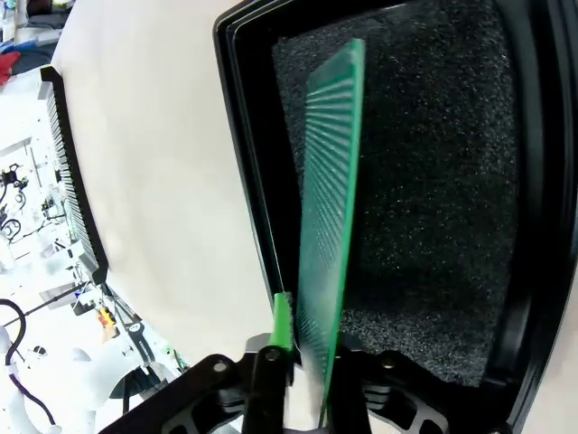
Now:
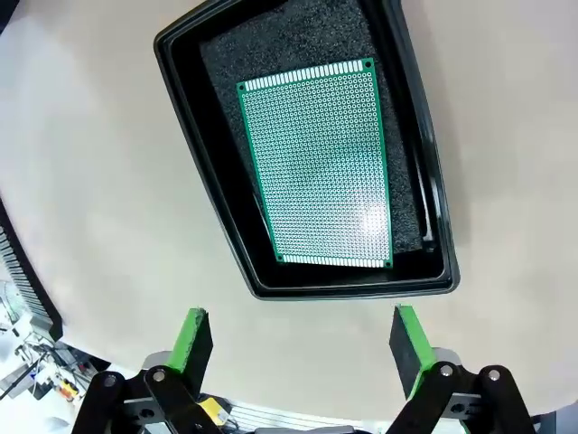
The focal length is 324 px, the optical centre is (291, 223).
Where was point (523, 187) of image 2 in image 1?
out of view
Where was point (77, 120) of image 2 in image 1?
[143, 90]
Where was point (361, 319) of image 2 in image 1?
hidden
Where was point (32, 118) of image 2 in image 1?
[105, 73]
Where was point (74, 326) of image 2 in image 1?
[118, 277]
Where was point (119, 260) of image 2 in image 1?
[164, 244]
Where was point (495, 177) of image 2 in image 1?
out of view
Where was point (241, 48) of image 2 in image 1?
[324, 62]
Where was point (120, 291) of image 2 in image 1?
[161, 270]
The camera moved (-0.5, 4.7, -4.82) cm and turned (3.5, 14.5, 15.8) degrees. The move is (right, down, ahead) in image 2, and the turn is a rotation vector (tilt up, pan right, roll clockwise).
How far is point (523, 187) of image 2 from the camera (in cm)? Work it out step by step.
Match in image 1: out of view, so can't triangulate
Estimated depth ~ 15.7 cm
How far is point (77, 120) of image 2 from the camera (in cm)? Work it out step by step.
Match in image 1: (143, 90)
Lens distortion: too large to triangulate
Estimated depth ~ 26.8 cm
